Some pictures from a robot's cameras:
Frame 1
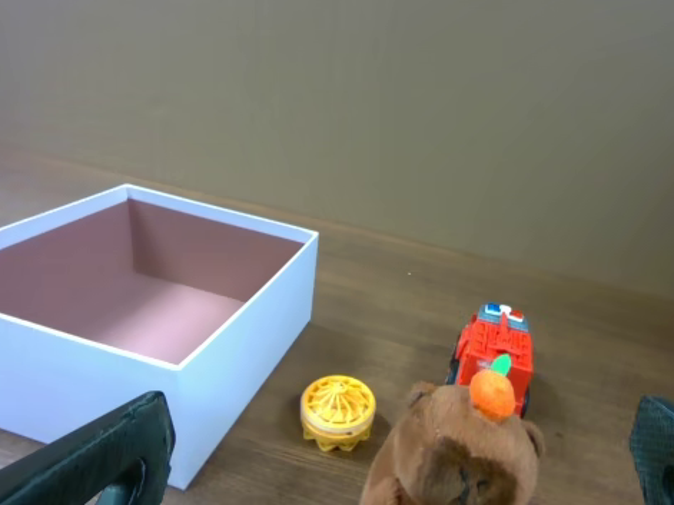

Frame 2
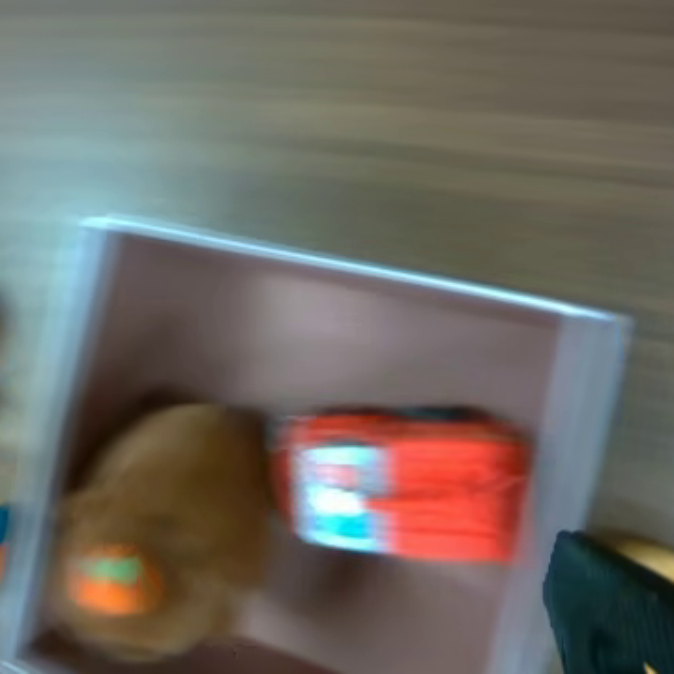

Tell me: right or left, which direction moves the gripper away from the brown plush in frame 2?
right
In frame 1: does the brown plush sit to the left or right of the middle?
right
